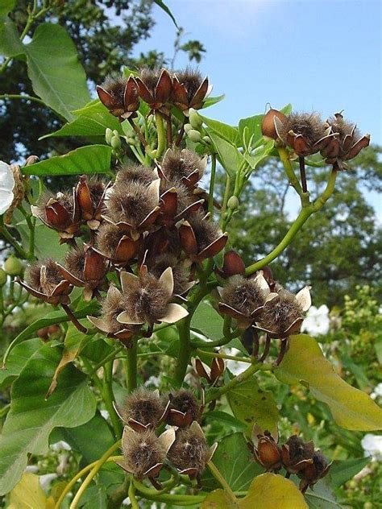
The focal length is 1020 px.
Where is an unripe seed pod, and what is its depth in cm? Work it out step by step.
Position in the image: (271, 123)
Edges: (266, 136), (276, 109)
Span in the image = √((276 - 266)² + (136 - 109)²) = 29 px
Actual span ≈ 1.6 cm
Depth = focal length · actual span / span in the image = 1020 · 1.6 / 29 = 56.3 cm
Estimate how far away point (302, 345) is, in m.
0.580
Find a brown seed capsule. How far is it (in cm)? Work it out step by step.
Position in the image: (47, 283)
Edges: (26, 267), (69, 300)
Span in the image = √((69 - 26)² + (300 - 267)²) = 54 px
Actual span ≈ 2.8 cm
Depth = focal length · actual span / span in the image = 1020 · 2.8 / 54 = 52.9 cm
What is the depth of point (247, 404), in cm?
63.0
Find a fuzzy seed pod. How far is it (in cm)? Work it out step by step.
Position in the image: (149, 299)
Edges: (122, 290), (187, 312)
Span in the image = √((187 - 122)² + (312 - 290)²) = 69 px
Actual span ≈ 3.3 cm
Depth = focal length · actual span / span in the image = 1020 · 3.3 / 69 = 48.8 cm
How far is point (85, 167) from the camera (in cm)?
60.1
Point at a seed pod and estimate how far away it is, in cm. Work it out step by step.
Position in the image: (191, 451)
Edges: (190, 477), (193, 421)
Span in the image = √((193 - 190)² + (477 - 421)²) = 56 px
Actual span ≈ 2.8 cm
Depth = focal length · actual span / span in the image = 1020 · 2.8 / 56 = 51.0 cm
